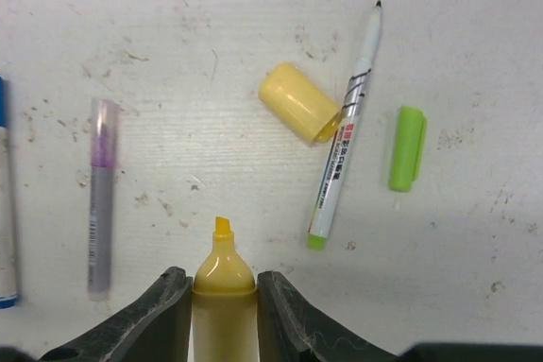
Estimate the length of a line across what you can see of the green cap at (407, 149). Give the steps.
Physical size ≈ 4.2 cm
Edge pixels: (402, 191), (414, 107)
Size in pixels = √((414 − 402)² + (191 − 107)²) = 85 px
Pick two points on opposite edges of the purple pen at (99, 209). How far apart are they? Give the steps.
Physical size ≈ 12.1 cm
Edge pixels: (96, 301), (104, 100)
Size in pixels = √((104 − 96)² + (301 − 100)²) = 201 px
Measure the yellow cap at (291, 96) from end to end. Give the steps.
Physical size ≈ 4.7 cm
Edge pixels: (267, 75), (333, 134)
Size in pixels = √((333 − 267)² + (134 − 75)²) = 89 px
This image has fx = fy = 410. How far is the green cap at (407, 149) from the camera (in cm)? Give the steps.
Distance from the camera = focal length × physical size / size in pixels = 410 × 4.2 / 85 = 20.3 cm
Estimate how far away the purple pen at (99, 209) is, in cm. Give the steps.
Distance from the camera = focal length × physical size / size in pixels = 410 × 12.1 / 201 = 24.7 cm
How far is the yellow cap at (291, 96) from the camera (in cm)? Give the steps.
Distance from the camera = focal length × physical size / size in pixels = 410 × 4.7 / 89 = 21.7 cm
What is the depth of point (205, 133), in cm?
23.6
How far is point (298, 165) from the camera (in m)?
0.23
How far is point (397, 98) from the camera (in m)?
0.22
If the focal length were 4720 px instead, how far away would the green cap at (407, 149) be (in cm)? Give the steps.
Distance from the camera = focal length × physical size / size in pixels = 4720 × 4.2 / 85 = 233.2 cm
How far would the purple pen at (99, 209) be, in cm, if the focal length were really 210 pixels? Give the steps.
Distance from the camera = focal length × physical size / size in pixels = 210 × 12.1 / 201 = 12.6 cm
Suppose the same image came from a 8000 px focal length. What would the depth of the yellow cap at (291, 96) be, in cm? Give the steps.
Distance from the camera = focal length × physical size / size in pixels = 8000 × 4.7 / 89 = 422.5 cm
